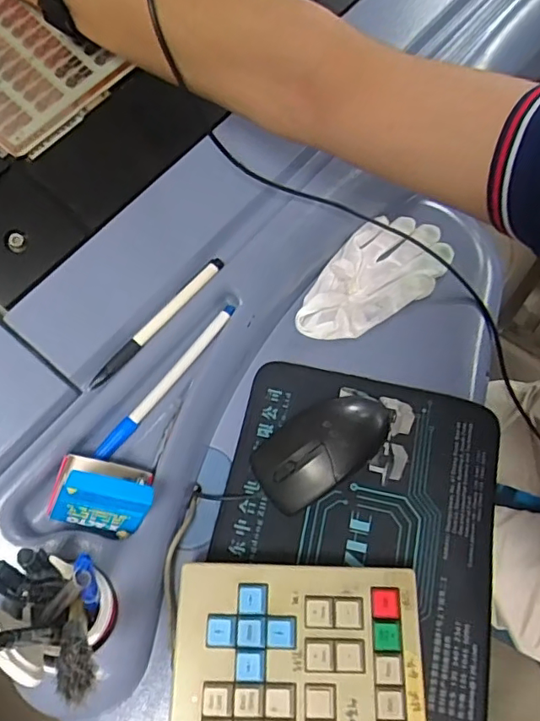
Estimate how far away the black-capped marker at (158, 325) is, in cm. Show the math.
Opposite edges: (90, 388), (220, 259)
Real size across the line of sight ≈ 13.5 cm
Size in pixels = √((220 - 90)² + (388 - 259)²) = 183 px
Focal length ≈ 550 px
Distance = focal length · real size / size in pixels = 550 · 13.5 / 183 = 40.6 cm
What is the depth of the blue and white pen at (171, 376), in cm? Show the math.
Opposite edges: (235, 307), (99, 458)
Real size across the line of sight ≈ 14.9 cm
Size in pixels = √((235 - 99)² + (458 - 307)²) = 203 px
Distance = focal length · real size / size in pixels = 550 · 14.9 / 203 = 40.4 cm
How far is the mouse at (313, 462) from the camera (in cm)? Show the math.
Opposite edges: (263, 492), (383, 404)
Real size across the line of sight ≈ 11.1 cm
Size in pixels = √((383 - 263)² + (492 - 404)²) = 149 px
Distance = focal length · real size / size in pixels = 550 · 11.1 / 149 = 41.0 cm
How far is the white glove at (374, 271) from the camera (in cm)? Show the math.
Opposite edges: (294, 318), (441, 232)
Real size across the line of sight ≈ 14.8 cm
Size in pixels = √((441 - 294)² + (318 - 232)²) = 170 px
Distance = focal length · real size / size in pixels = 550 · 14.8 / 170 = 47.9 cm
